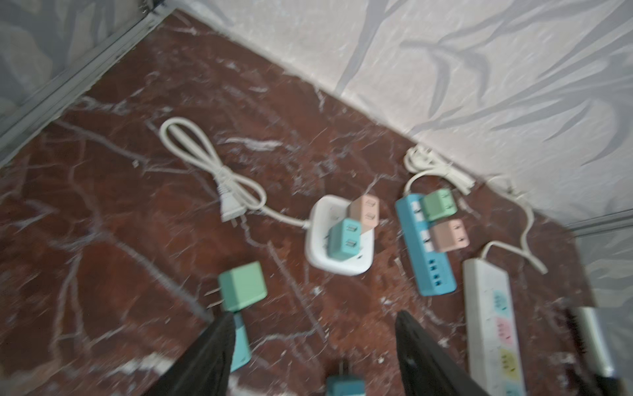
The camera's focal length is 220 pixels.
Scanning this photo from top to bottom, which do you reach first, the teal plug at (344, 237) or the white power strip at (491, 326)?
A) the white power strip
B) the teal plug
B

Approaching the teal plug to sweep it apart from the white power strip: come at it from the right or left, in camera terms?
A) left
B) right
B

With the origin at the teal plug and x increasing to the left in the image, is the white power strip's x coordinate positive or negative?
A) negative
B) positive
A

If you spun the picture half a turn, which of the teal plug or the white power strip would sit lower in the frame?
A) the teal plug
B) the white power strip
A

